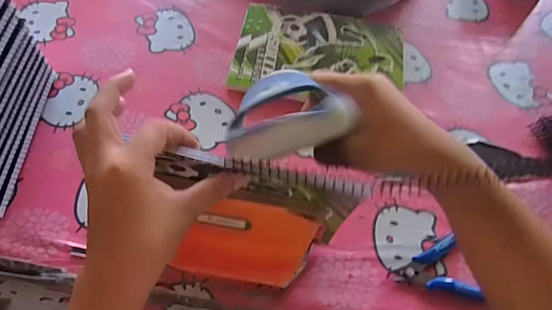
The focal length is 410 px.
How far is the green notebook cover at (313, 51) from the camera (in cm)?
53.5
